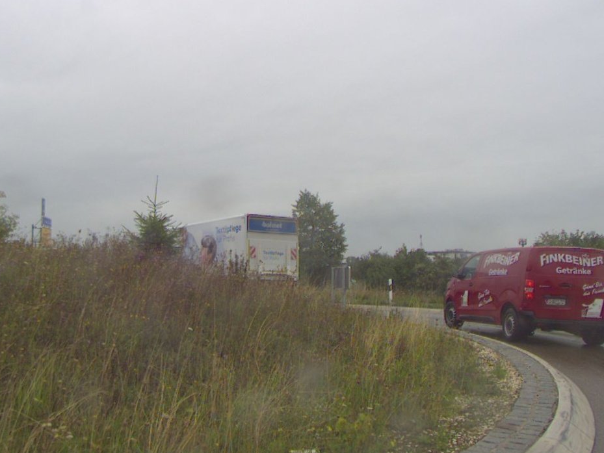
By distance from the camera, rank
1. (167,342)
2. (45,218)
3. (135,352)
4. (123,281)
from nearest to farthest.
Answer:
(135,352) < (167,342) < (123,281) < (45,218)

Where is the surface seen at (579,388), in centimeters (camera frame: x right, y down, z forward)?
(324, 186, 823)

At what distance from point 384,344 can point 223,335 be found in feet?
6.26

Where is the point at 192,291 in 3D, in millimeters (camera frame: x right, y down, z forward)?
(-1504, 854, 8602)

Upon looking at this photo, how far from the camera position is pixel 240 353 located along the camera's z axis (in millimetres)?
6596

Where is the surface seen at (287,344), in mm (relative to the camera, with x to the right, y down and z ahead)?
(-199, 1471, 8345)

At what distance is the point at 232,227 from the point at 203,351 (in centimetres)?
1898

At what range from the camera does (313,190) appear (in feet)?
130

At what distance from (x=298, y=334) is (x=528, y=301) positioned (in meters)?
5.85

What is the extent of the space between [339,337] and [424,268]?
2621 cm

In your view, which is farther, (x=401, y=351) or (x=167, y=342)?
(x=401, y=351)

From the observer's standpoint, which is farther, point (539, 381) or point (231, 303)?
point (231, 303)

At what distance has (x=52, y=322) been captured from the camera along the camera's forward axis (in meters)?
6.12

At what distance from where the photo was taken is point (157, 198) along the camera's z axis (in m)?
12.1

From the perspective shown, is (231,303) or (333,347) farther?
(231,303)

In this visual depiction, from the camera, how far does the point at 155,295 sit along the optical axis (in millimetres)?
7825

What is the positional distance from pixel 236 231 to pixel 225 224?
3.26ft

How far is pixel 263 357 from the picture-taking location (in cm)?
742

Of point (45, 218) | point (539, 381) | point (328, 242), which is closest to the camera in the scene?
point (539, 381)

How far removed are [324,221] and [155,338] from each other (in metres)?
33.8

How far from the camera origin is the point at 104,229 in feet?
35.7

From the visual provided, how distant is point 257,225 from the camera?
82.4ft

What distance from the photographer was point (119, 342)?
6.45 metres
